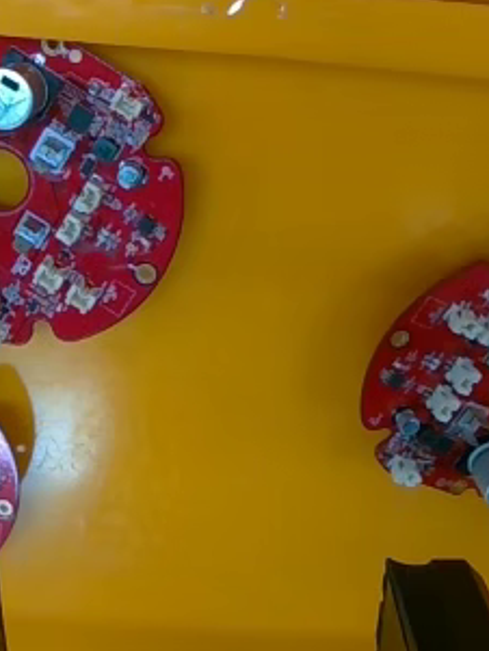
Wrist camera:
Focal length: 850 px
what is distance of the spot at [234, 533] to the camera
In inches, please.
12.4 inches or so.

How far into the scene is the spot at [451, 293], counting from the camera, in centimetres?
About 25.5 centimetres.

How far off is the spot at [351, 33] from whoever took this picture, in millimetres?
166 millimetres from the camera.

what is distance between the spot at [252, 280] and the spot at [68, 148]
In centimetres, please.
I'd say 7.1 centimetres.

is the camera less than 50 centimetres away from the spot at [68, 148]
yes

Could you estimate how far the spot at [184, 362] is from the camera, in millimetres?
It's 278 millimetres away.

